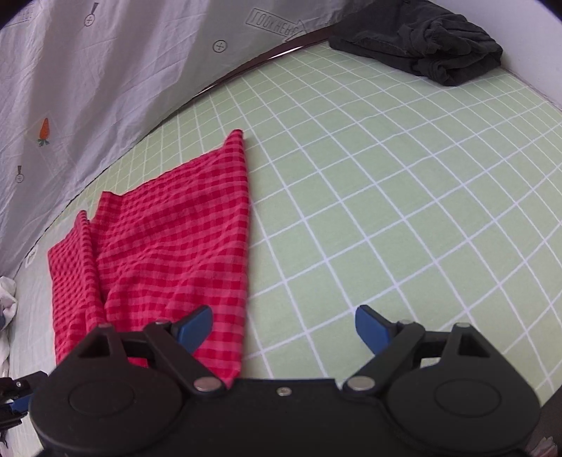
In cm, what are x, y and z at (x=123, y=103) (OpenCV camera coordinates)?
(-33.8, -28.8, 40.6)

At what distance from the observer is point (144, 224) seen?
0.273 meters

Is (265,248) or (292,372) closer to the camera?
(292,372)

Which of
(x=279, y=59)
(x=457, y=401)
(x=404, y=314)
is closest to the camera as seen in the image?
(x=457, y=401)

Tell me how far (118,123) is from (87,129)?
81 millimetres

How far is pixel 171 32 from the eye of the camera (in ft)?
1.067

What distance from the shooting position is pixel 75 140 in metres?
0.411

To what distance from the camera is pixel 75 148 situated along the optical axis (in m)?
0.423

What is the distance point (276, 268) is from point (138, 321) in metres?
0.150

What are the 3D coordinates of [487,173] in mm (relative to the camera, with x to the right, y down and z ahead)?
(201, -69, 197)

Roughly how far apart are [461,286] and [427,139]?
0.541 ft

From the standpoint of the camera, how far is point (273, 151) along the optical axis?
29.7 cm

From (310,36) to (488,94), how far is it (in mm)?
391

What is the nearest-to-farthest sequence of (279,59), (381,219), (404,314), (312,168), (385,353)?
1. (385,353)
2. (404,314)
3. (381,219)
4. (312,168)
5. (279,59)

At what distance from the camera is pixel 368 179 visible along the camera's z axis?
237mm

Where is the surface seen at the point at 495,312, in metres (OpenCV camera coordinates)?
(0.156, 0.052, 0.144)

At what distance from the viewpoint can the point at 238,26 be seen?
362 mm

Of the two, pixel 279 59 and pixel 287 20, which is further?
pixel 279 59

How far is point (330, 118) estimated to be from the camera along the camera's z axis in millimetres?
299

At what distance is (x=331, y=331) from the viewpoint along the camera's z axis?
0.593 ft

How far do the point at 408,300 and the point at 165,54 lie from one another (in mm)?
537

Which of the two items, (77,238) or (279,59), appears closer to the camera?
(77,238)

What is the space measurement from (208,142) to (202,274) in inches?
9.07
